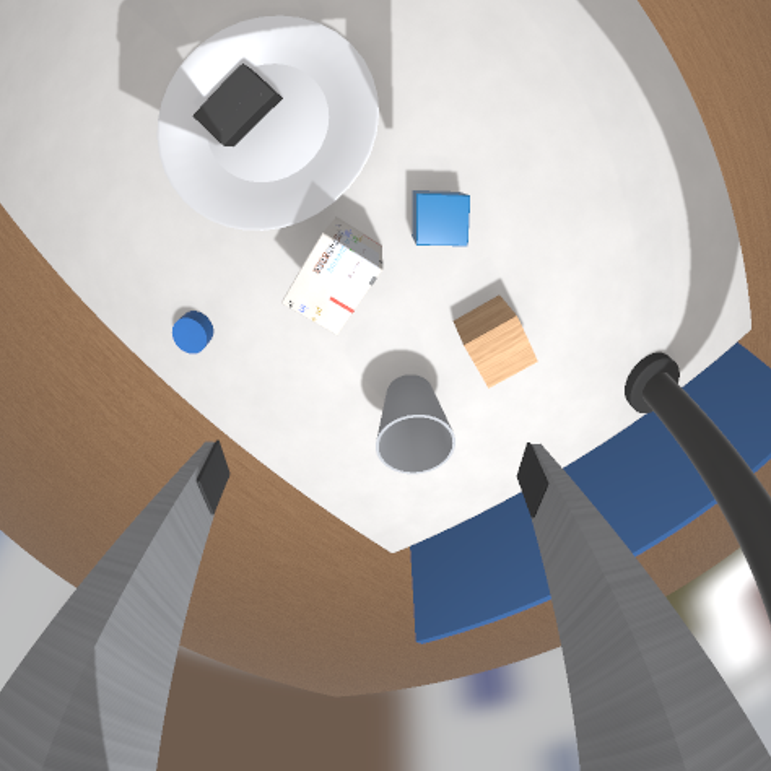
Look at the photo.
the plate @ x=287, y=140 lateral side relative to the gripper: Left.
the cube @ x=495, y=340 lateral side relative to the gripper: Right.
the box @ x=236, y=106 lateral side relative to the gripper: Left.
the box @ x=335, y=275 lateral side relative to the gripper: Left.
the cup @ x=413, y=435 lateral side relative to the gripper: Right.
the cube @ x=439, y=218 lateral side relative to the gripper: Right.
